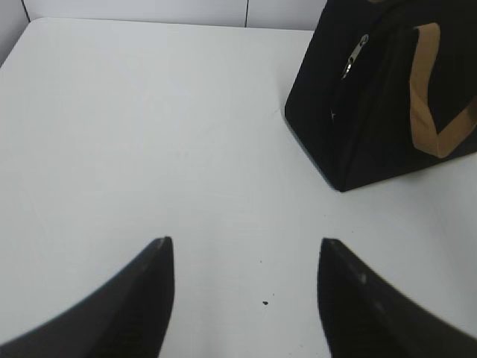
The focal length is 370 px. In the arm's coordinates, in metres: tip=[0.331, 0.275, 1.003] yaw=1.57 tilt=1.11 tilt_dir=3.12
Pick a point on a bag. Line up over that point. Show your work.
Bag: at (372, 96)
Where the gripper would land: below the picture
Error right in the picture ≈ 0.128 m
Error up in the picture ≈ 0.233 m
Picture right, in the arm's axes = (cos(yaw), sin(yaw)) = (cos(1.57), sin(1.57)) = (0.001, 1.000)
Picture up, in the arm's axes = (-sin(yaw), cos(yaw)) = (-1.000, 0.001)
Move = error right × picture right + error up × picture up = 0.128 × (0.001, 1.000) + 0.233 × (-1.000, 0.001) = (-0.233, 0.128) m
New position = tip + move = (0.331, 0.275) + (-0.233, 0.128) = (0.098, 0.403) m
Length of the move = √((-0.233)² + 0.128²) = 0.266 m
Already lined up (within 0.02 m)? 0.266 ≥ 0.02, so no
